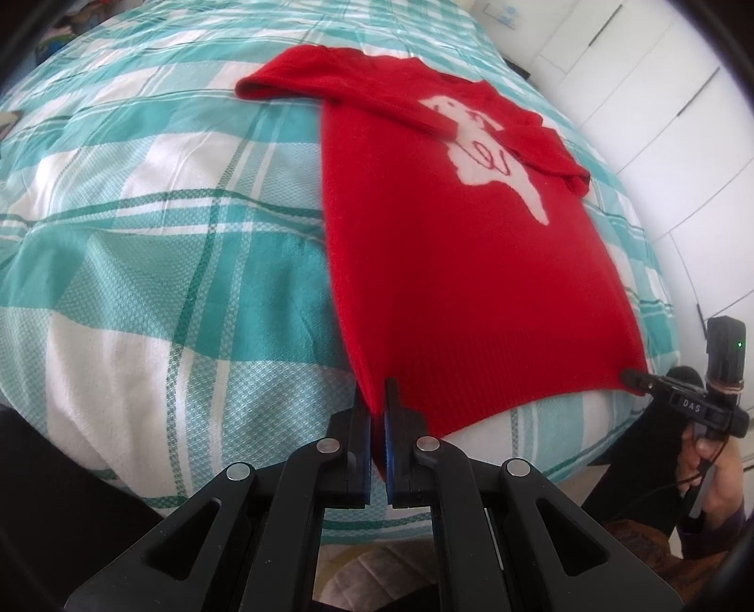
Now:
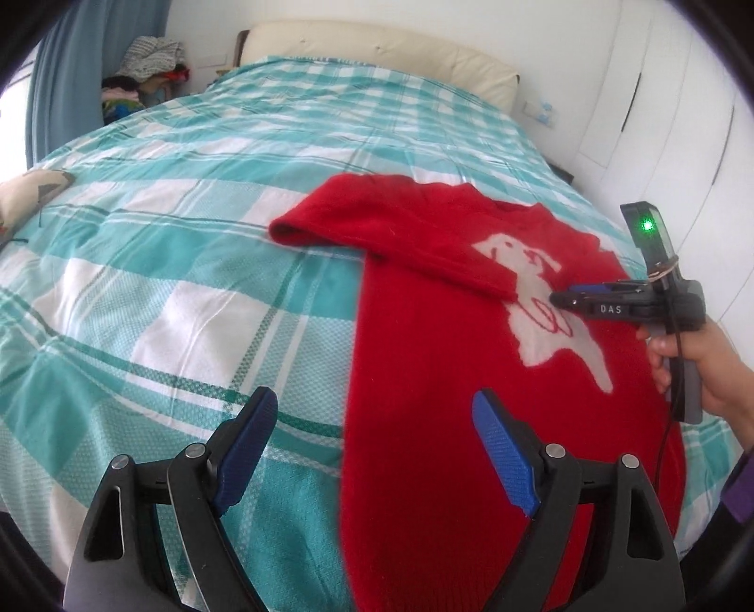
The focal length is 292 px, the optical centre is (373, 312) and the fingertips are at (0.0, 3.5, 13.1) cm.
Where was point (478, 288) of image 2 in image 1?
[420, 126]
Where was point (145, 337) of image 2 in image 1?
[133, 176]
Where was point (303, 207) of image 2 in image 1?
[264, 70]
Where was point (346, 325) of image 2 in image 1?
[308, 146]
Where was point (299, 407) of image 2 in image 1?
[274, 198]
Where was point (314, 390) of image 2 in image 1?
[285, 187]
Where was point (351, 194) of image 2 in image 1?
[307, 58]
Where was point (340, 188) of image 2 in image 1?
[297, 55]
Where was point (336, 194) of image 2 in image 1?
[294, 59]
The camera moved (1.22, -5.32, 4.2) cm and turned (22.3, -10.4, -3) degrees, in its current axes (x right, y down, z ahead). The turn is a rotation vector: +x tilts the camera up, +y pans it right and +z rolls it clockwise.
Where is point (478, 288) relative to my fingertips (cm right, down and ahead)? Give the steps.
Match in image 1: (420, 126)
Lens distortion: too large to triangulate
Depth by eye ≈ 23.2 cm
Right of the camera ≈ 8.7 cm
Down from the camera ≈ -2.0 cm
Offset = (right, down, depth) - fingertips = (8.7, -2.0, 23.2) - (0.0, 3.5, 13.1) = (8.7, -5.5, 10.1) cm
If I closed now, would that point be between the fingertips? no
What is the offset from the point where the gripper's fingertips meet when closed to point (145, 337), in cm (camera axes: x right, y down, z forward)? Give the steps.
Match in image 1: (133, 176)
Lens distortion: too large to triangulate
Depth by eye ≈ 14.3 cm
Right of the camera ≈ -14.5 cm
Down from the camera ≈ 1.6 cm
Offset = (right, down, depth) - fingertips = (-14.5, 1.6, 14.3) - (0.0, 3.5, 13.1) = (-14.5, -1.9, 1.2) cm
If I closed now, would that point be between the fingertips? no
